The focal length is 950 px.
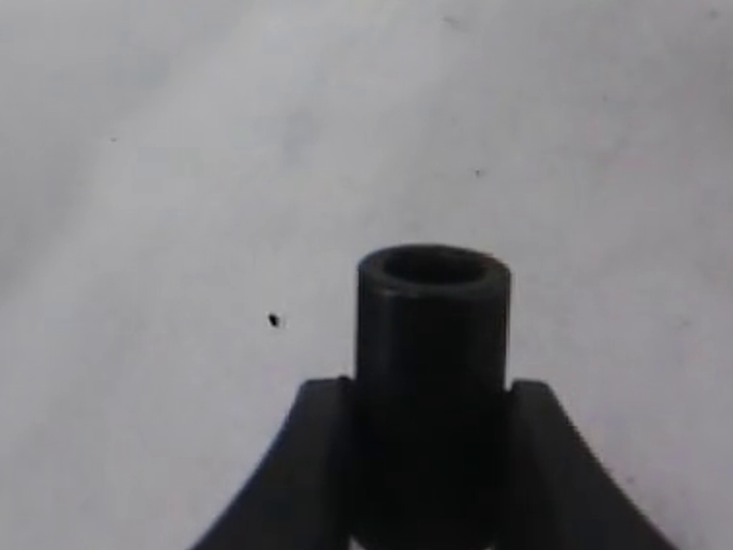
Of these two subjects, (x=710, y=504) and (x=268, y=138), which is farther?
(x=268, y=138)

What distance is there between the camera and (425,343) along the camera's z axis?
0.347 feet

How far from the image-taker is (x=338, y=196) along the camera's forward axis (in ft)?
0.796

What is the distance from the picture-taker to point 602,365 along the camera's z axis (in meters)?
0.197

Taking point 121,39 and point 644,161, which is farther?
point 121,39

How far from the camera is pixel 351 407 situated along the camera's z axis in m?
0.117

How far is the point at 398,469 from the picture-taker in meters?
0.111

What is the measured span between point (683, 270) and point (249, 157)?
12.4cm

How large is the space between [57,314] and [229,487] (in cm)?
8.6

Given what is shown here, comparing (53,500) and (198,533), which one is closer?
(198,533)

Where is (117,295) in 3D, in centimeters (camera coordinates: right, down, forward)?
(-7.1, 0.5, 27.8)

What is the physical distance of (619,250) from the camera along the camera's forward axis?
199 millimetres

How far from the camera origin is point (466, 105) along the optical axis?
0.227 meters

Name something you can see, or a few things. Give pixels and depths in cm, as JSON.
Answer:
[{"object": "black sleeve", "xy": [433, 359], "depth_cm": 10.6}]

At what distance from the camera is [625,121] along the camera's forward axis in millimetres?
204

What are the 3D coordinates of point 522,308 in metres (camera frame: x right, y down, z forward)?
(0.035, 0.008, 0.209)

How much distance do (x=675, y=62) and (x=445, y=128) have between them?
0.057 metres

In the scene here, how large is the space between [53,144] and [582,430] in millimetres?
197
